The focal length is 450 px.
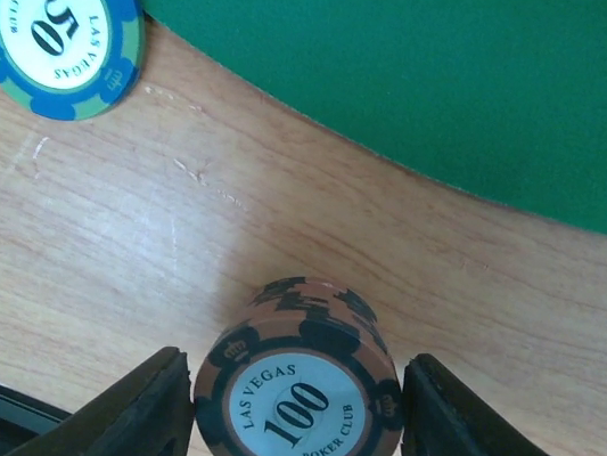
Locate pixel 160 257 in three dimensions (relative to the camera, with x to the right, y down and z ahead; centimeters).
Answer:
(-3.6, 0.7, 11.1)

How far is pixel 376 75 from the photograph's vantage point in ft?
0.305

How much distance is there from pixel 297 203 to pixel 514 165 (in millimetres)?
48

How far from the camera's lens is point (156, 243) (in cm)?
11.0

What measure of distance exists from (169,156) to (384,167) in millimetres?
50

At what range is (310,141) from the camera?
10.0 centimetres

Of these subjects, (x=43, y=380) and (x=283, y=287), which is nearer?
(x=283, y=287)

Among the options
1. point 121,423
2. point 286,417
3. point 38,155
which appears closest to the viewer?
point 121,423

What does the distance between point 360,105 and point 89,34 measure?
6.0cm

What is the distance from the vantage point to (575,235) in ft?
0.330

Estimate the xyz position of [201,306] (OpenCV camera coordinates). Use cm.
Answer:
(-2.6, 2.0, 11.4)

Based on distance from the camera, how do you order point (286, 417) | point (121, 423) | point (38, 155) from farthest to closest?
point (38, 155)
point (286, 417)
point (121, 423)

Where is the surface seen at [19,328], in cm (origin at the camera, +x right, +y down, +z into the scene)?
(-7.8, 2.8, 12.0)

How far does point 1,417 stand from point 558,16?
0.178m

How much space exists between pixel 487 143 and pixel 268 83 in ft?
0.159

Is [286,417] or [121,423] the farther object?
[286,417]

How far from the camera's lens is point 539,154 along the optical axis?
0.095m

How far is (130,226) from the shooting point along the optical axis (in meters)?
0.109

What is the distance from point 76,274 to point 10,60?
0.053m

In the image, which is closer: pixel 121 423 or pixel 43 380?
pixel 121 423

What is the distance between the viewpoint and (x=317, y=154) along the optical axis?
0.330 feet

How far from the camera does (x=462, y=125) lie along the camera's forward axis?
0.094 metres

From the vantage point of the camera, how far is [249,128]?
100 mm
